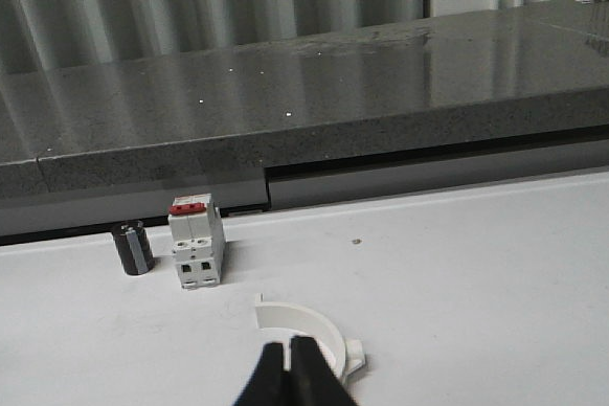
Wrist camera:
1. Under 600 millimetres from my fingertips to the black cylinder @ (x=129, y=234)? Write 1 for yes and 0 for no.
1
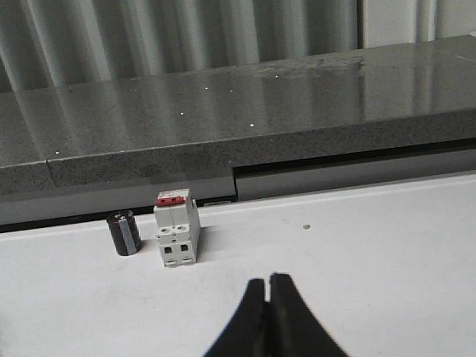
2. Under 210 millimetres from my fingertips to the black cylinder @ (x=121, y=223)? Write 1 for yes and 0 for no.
0
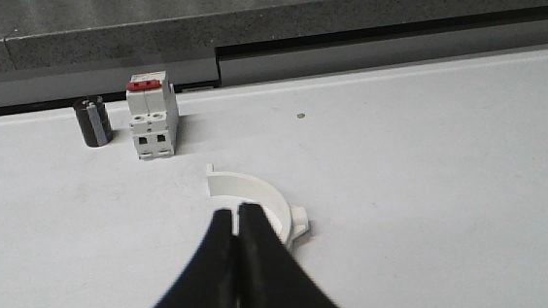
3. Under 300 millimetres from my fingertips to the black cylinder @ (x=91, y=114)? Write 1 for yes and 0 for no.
0
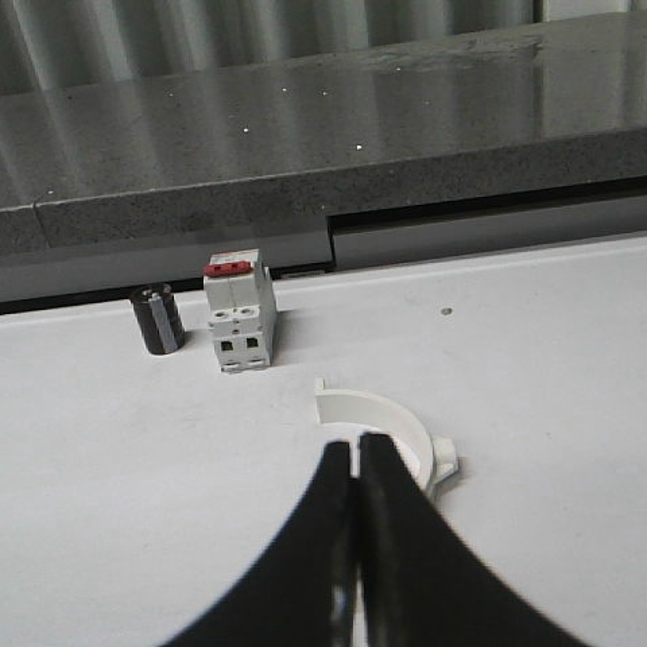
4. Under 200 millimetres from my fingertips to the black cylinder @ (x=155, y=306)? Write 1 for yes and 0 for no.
0
